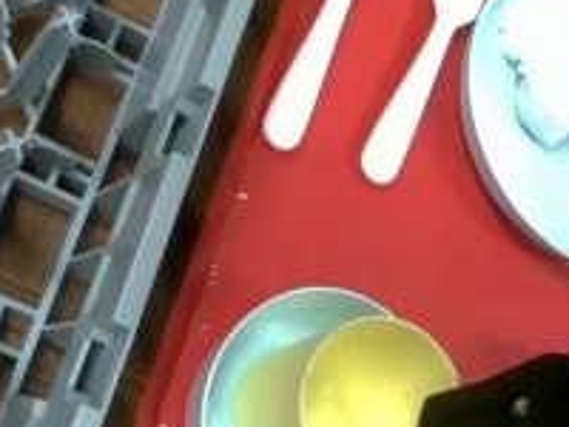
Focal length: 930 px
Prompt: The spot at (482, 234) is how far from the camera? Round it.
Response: 20 in or so.

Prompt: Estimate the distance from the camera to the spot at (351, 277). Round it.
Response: Roughly 19 in.

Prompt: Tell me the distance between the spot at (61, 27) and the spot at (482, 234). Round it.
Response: My estimate is 10 in.

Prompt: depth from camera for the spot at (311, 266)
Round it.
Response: Estimated at 18 in.

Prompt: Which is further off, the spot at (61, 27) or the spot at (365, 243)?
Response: The spot at (365, 243) is further.

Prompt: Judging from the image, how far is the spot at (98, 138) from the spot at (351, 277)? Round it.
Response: That's roughly 6 in.

